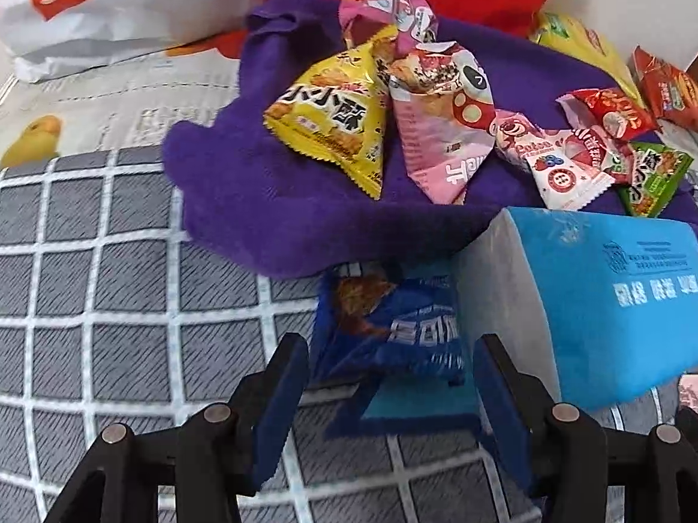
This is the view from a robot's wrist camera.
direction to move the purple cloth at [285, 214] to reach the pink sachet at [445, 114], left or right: right
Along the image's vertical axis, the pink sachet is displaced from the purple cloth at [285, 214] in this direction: up.
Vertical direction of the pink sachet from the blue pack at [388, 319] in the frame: up
